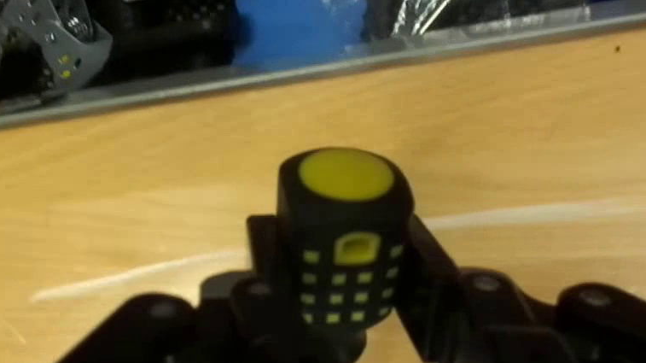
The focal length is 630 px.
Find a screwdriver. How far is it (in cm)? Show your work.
Location: (343, 190)
Endpoints: (339, 334), (348, 148)
Span in pixels = √((348 - 339)² + (334 - 148)²) = 186 px
Real span ≈ 4.6 cm
Depth = focal length × real span / span in pixels = 630 × 4.6 / 186 = 15.6 cm
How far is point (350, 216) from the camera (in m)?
0.13
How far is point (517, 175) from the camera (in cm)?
21.0
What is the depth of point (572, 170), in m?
0.21
